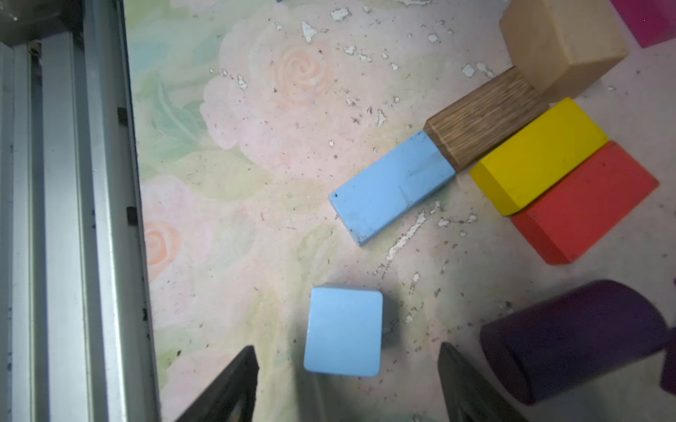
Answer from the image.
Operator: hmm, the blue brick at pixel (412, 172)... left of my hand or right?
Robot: Right.
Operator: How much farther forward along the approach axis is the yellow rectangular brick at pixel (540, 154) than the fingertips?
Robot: Approximately 6 cm.
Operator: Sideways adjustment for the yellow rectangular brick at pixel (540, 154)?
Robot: 10 cm to the right.
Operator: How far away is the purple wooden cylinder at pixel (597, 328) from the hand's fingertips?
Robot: Approximately 10 cm.
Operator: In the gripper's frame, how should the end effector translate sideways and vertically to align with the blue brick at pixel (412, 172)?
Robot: 3 cm to the right and 5 cm up.
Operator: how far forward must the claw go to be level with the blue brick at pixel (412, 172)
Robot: Approximately 6 cm.
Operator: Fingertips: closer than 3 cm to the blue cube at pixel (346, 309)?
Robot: Yes.
